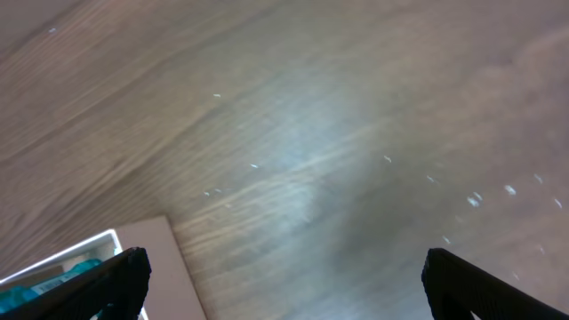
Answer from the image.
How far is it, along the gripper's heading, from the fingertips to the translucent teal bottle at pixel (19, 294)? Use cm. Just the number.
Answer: 13.9
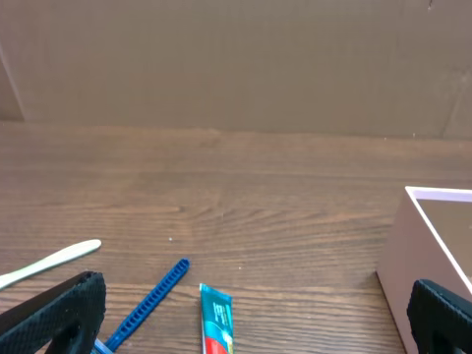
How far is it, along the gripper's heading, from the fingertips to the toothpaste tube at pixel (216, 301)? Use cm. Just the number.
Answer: 12.5
